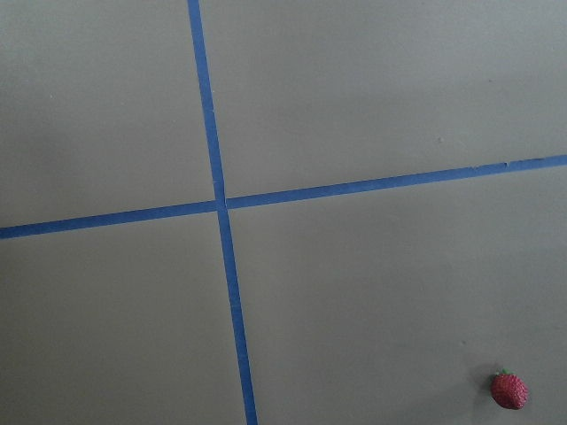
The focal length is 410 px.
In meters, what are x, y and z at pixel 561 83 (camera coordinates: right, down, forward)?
(0.258, -0.122, 0.381)

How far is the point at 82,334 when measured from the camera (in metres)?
0.372

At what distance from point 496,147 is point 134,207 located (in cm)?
33.6

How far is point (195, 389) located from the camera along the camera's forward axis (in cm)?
37.7

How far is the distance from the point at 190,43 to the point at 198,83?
3.6 cm

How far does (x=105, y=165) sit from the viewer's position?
0.367m

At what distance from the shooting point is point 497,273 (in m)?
0.385

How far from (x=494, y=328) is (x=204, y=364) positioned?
27.3 centimetres

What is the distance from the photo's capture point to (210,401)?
378 millimetres

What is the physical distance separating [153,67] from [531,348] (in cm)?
43.5

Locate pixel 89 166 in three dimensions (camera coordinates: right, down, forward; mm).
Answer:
(-173, -44, 367)

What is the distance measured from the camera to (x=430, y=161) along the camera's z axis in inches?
14.93

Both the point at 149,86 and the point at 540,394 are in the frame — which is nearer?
the point at 149,86

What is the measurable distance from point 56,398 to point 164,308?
128 millimetres

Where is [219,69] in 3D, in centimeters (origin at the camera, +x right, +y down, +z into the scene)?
(-5.8, -13.0, 36.8)

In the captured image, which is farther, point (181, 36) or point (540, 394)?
point (540, 394)

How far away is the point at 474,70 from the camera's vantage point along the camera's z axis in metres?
0.378

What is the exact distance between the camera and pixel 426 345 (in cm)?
38.5

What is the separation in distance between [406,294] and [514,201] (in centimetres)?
13.3

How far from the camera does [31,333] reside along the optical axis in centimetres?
37.0
